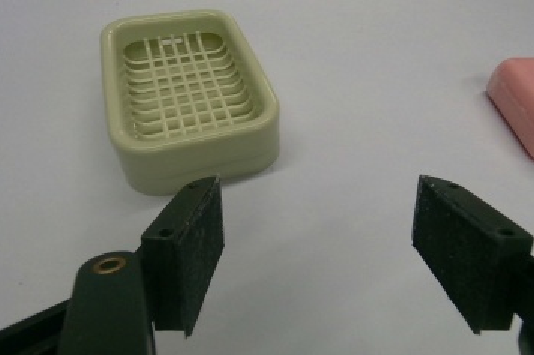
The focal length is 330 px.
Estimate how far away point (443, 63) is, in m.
0.260
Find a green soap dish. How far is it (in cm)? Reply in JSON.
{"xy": [191, 101], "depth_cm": 18.8}
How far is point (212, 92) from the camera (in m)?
0.197
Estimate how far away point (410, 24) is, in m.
0.295
